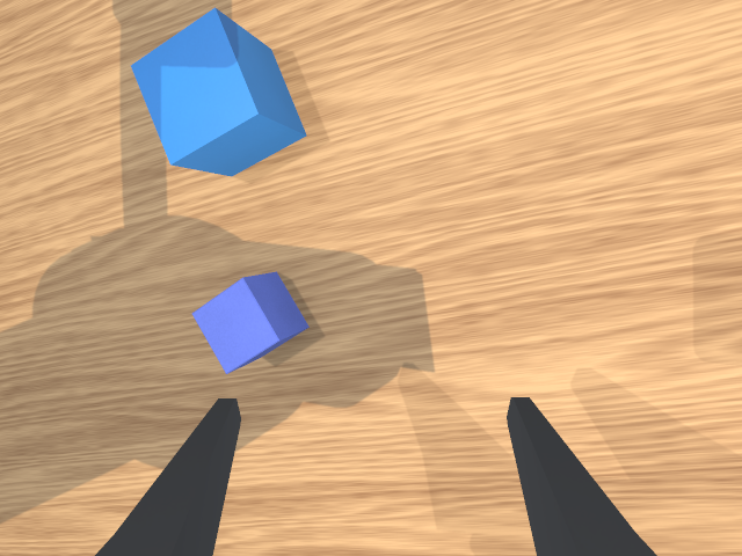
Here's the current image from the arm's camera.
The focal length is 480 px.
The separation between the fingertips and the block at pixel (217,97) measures 11.4 cm.
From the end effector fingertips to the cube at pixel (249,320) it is 7.7 cm.
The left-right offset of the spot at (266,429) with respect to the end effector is 4.6 cm to the left.
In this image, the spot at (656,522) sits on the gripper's right.
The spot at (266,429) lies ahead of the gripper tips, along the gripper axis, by 5.8 cm.
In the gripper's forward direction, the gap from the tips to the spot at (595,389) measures 4.0 cm.
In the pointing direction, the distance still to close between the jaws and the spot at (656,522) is 1.3 cm.
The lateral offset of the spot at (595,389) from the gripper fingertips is 7.8 cm to the right.
